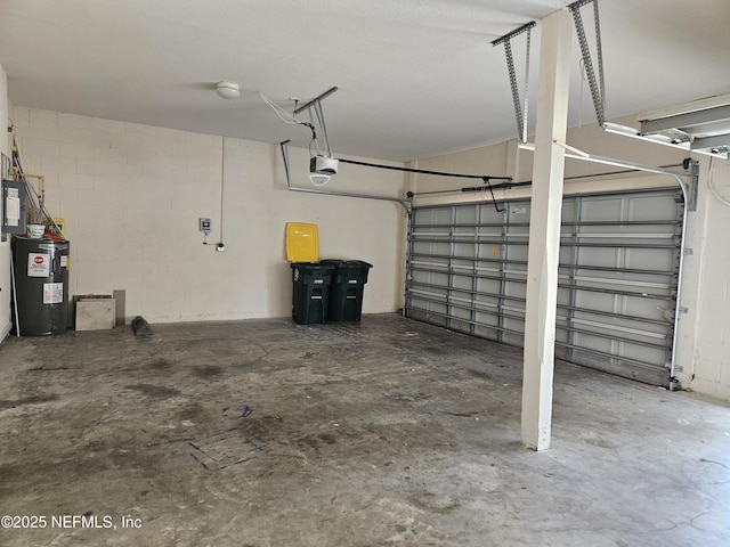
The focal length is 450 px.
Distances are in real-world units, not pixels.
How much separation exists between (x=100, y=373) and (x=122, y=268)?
256cm

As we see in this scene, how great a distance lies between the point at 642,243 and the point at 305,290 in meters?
4.51

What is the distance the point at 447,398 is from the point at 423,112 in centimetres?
324

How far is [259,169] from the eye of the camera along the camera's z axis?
7.30m

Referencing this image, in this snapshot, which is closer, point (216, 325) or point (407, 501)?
point (407, 501)

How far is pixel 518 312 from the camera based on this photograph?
20.7 feet

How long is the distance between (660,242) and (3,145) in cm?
685

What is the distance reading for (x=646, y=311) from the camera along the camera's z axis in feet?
16.0

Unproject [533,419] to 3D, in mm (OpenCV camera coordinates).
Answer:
(1120, 976, 3025)

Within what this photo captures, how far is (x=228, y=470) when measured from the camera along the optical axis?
2.60 m

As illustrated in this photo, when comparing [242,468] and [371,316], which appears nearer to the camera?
[242,468]

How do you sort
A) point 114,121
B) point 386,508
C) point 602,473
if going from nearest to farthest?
point 386,508 < point 602,473 < point 114,121

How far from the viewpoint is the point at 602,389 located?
4.48 meters

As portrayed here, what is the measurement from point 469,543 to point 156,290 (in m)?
5.85

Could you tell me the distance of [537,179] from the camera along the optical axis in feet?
9.86

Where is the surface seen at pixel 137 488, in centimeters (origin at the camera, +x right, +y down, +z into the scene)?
(-119, 113, 238)

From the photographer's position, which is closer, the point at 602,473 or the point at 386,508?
the point at 386,508

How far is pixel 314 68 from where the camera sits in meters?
4.08

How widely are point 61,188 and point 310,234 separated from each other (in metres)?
3.57

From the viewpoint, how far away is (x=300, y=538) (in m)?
2.04

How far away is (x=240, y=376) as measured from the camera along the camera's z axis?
4344mm

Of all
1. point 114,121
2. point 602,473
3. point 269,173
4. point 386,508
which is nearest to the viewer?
point 386,508

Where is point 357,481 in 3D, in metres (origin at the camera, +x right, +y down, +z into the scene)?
(-0.04, 1.16, 2.54)
